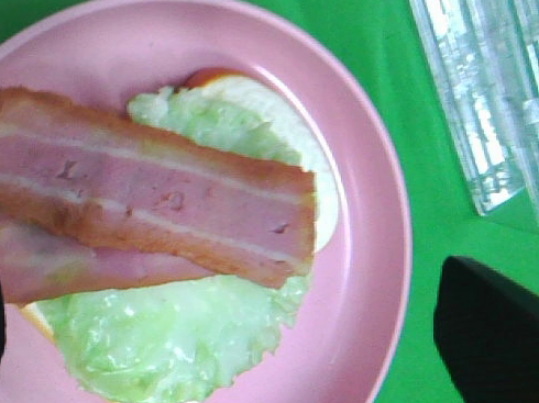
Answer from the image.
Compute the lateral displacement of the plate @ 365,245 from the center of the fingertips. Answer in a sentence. Compared with the fingertips, the plate @ 365,245 sits off to the side by 69mm to the right.
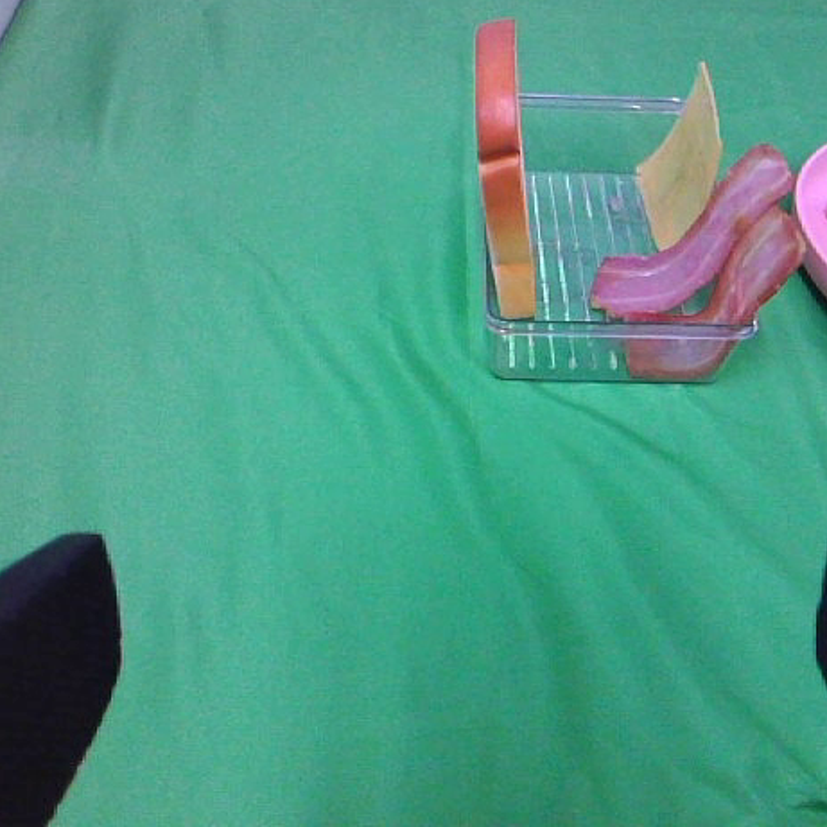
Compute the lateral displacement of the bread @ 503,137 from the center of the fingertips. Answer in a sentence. Compared with the fingertips, the bread @ 503,137 sits off to the side by 21mm to the right.
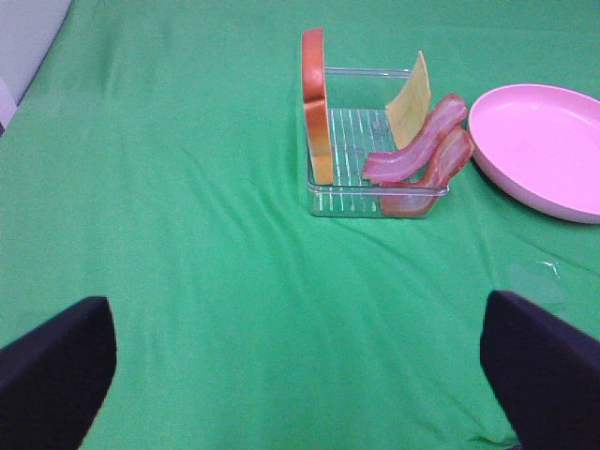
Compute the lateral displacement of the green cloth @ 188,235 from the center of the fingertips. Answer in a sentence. Compared with the fingertips, the green cloth @ 188,235 sits off to the side by 99mm to the left.
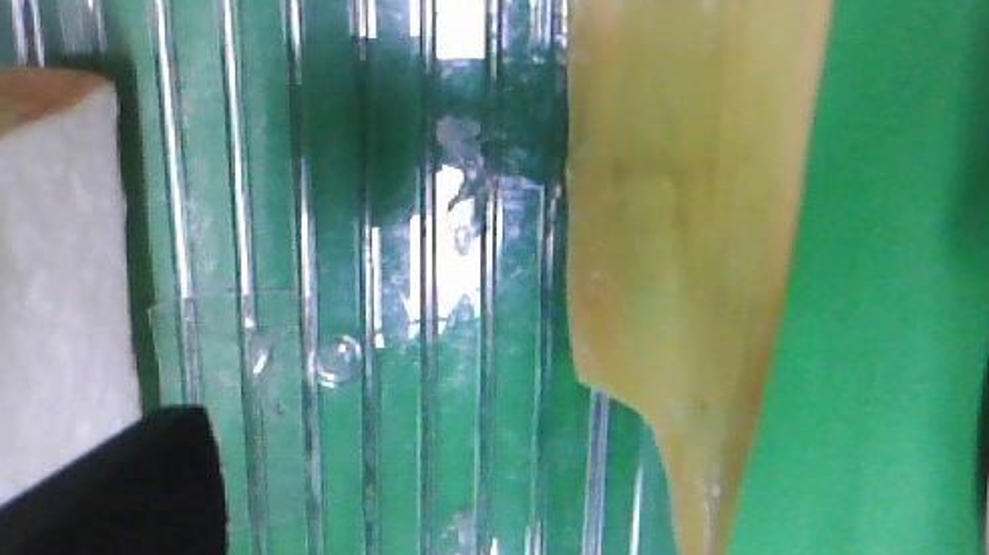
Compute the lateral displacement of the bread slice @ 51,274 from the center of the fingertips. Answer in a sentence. Compared with the fingertips, the bread slice @ 51,274 sits off to the side by 87mm to the left.
